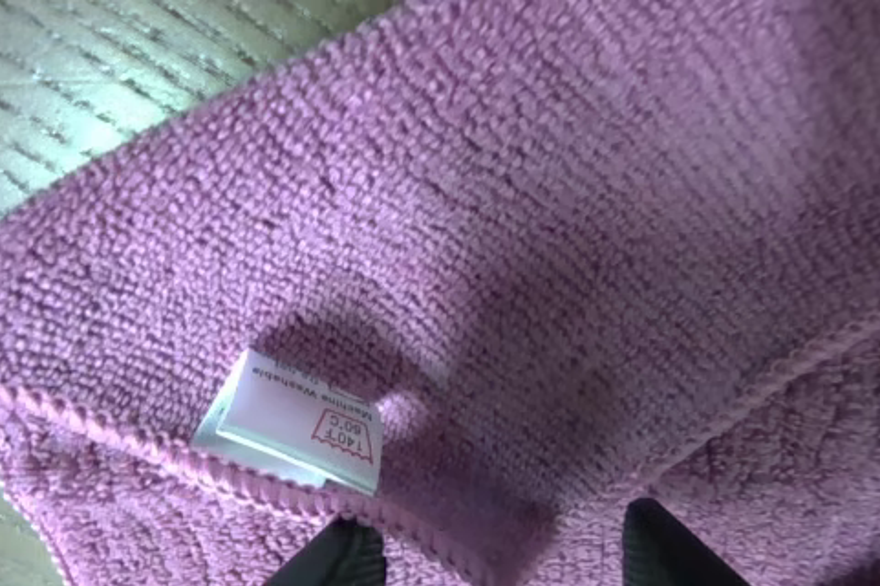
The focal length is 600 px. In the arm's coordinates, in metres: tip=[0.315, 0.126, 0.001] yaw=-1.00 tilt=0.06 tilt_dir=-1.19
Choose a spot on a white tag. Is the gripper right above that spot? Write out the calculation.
White tag: at (288, 423)
Going straight down, the gripper lands at: (491, 496)
Offset right in the image ≈ -0.031 m
Offset up in the image ≈ 0.022 m
Image right, in the arm's axes = (cos(yaw), sin(yaw)) = (cos(-1.00), sin(-1.00)) = (0.540, -0.841)
Image up, in the arm's axes = (-sin(yaw), cos(yaw)) = (0.841, 0.540)
Move = offset right · image right + offset up · image up = -0.031 · (0.540, -0.841) + 0.022 · (0.841, 0.540) = (0.002, 0.038) m
Target = tip + move = (0.315, 0.126) + (0.002, 0.038) = (0.317, 0.164) m
Distance to move = √(0.002² + 0.038²) = 0.038 m
Lined up (within 0.02 m)? 0.038 ≥ 0.02, so no
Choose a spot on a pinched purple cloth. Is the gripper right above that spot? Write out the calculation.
Pinched purple cloth: at (670, 237)
Going straight down, the gripper lands at: (491, 496)
Offset right in the image ≈ 0.025 m
Offset up in the image ≈ 0.048 m
Image right, in the arm's axes = (cos(yaw), sin(yaw)) = (cos(-1.00), sin(-1.00)) = (0.540, -0.841)
Image up, in the arm's axes = (-sin(yaw), cos(yaw)) = (0.841, 0.540)
Move = offset right · image right + offset up · image up = 0.025 · (0.540, -0.841) + 0.048 · (0.841, 0.540) = (0.054, 0.005) m
Target = tip + move = (0.315, 0.126) + (0.054, 0.005) = (0.369, 0.131) m
Distance to move = √(0.054² + 0.005²) = 0.054 m
Lined up (within 0.02 m)? 0.054 ≥ 0.02, so no
